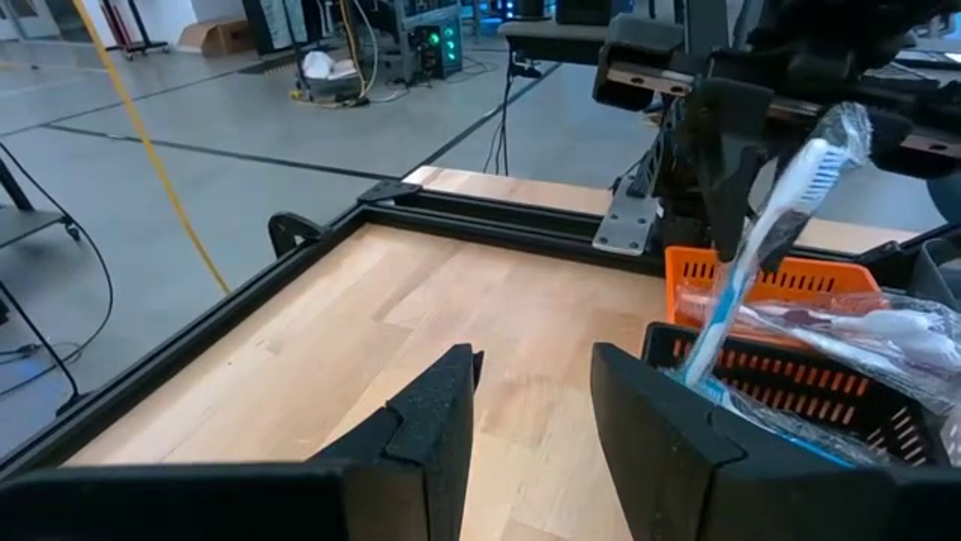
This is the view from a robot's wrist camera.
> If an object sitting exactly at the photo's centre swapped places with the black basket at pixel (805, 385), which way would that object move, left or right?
right
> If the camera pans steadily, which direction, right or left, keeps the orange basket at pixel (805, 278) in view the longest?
right
